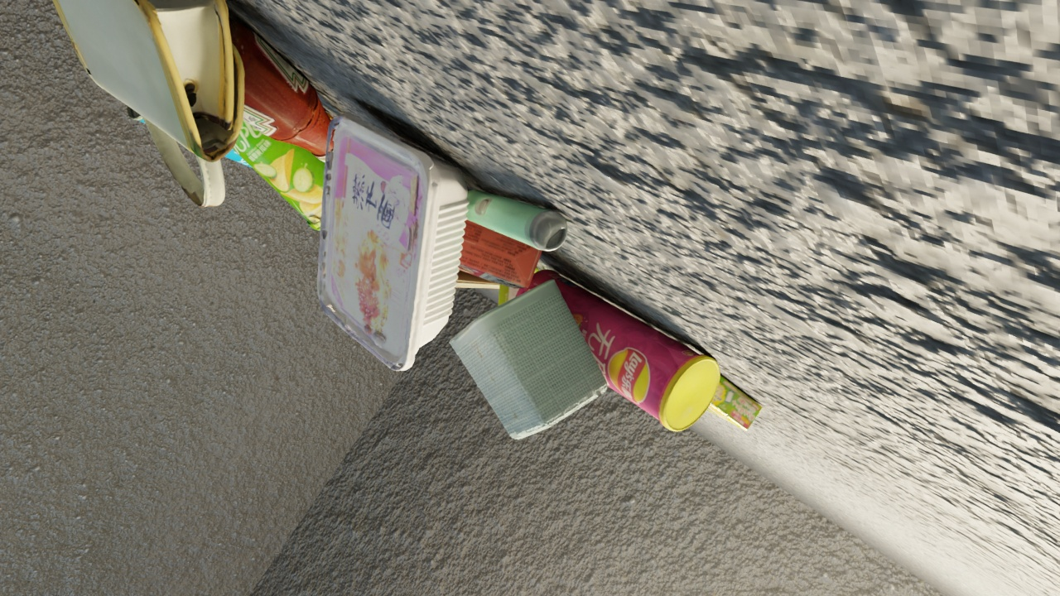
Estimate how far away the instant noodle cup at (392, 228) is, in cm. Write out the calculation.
Opposite edges: (402, 143), (374, 356)
Real size across the line of sight ≈ 16.9 cm
Apparent size = √((402 − 374)² + (356 − 143)²) = 215 px
Focal length ≈ 760 px
Distance = focal length × real size / apparent size = 760 × 16.9 / 215 = 59.7 cm
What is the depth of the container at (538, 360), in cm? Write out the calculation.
Opposite edges: (497, 306), (559, 422)
Real size across the line of sight ≈ 11.8 cm
Apparent size = √((559 − 497)² + (422 − 306)²) = 132 px
Distance = focal length × real size / apparent size = 760 × 11.8 / 132 = 67.9 cm
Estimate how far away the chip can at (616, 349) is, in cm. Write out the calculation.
Opposite edges: (529, 286), (716, 389)
Real size across the line of sight ≈ 20.1 cm
Apparent size = √((716 − 529)² + (389 − 286)²) = 213 px
Distance = focal length × real size / apparent size = 760 × 20.1 / 213 = 71.7 cm
